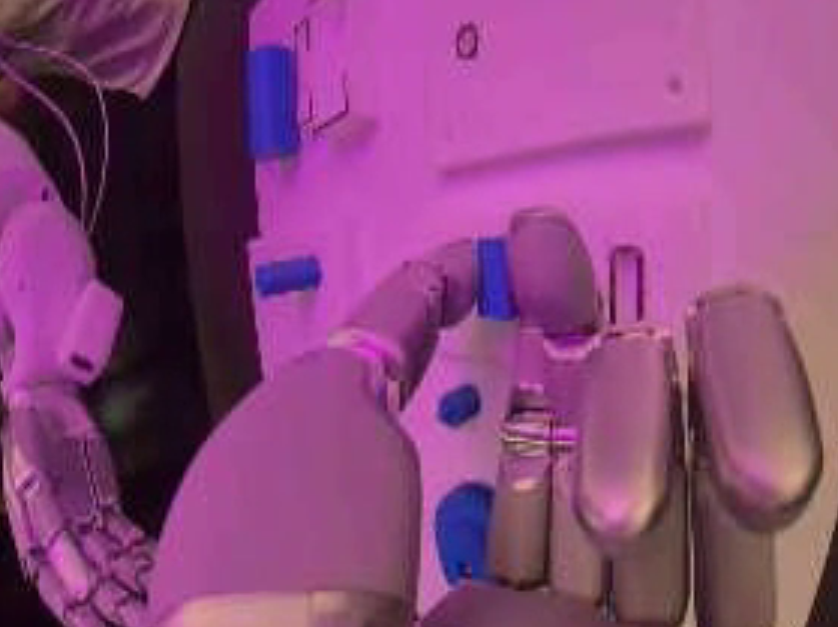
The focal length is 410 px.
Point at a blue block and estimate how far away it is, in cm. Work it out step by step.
Position in the image: (274, 127)
Opposite edges: (273, 46), (273, 157)
Apparent span = 157 - 46 = 111 px
Actual span ≈ 5.8 cm
Distance from the camera = focal length * actual span / apparent span = 410 * 5.8 / 111 = 21.4 cm
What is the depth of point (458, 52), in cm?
14.7
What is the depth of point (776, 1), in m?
0.081
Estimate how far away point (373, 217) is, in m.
0.200
